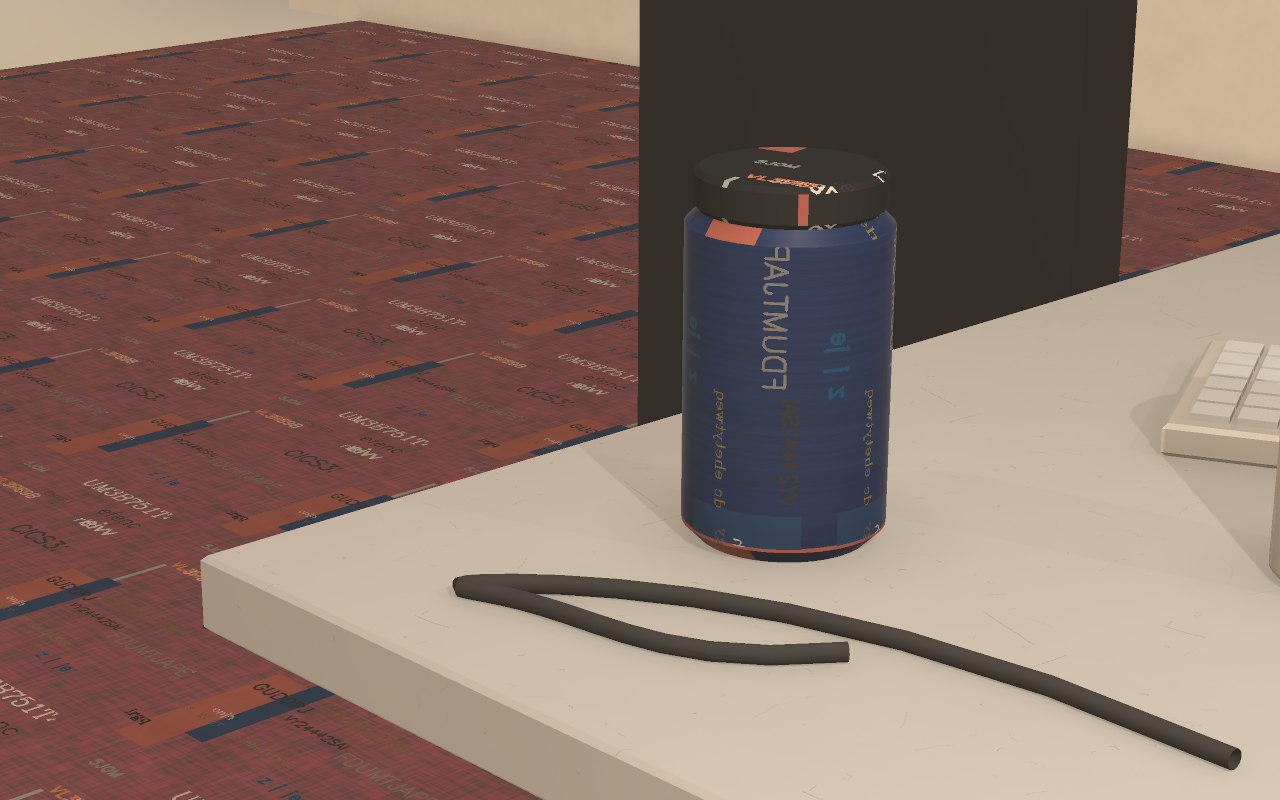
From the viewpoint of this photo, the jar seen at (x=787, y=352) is 0.9 m away.
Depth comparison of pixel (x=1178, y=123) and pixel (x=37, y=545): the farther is pixel (x=1178, y=123).
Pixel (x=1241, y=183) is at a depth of 4.6 m.
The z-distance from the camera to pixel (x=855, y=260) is 0.9 m.
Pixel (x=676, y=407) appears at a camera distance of 2.6 m.
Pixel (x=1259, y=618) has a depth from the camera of 0.9 m.
